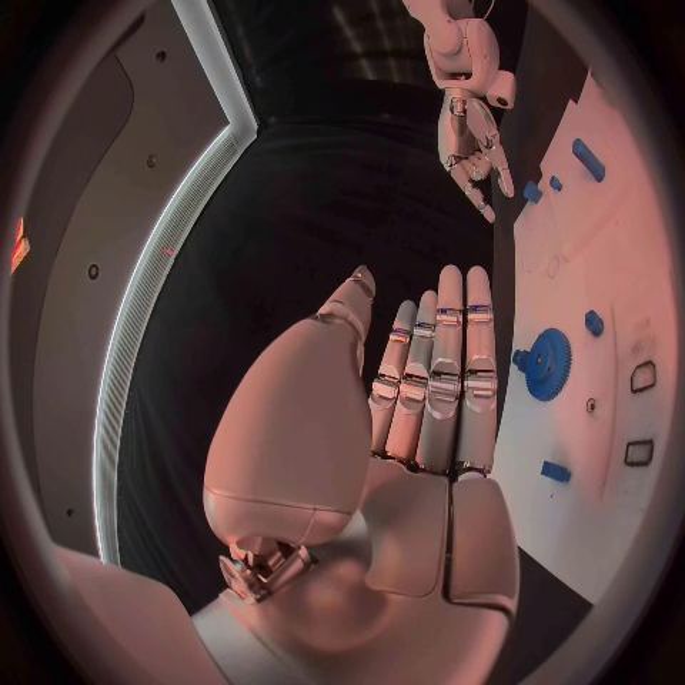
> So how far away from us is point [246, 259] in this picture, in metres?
0.737 metres
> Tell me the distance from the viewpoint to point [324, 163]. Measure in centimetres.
82.4 centimetres
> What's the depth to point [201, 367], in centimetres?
64.9 centimetres
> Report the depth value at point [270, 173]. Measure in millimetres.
884 millimetres
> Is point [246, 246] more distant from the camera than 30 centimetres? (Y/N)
Y
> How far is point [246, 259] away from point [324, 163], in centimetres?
54.9 centimetres
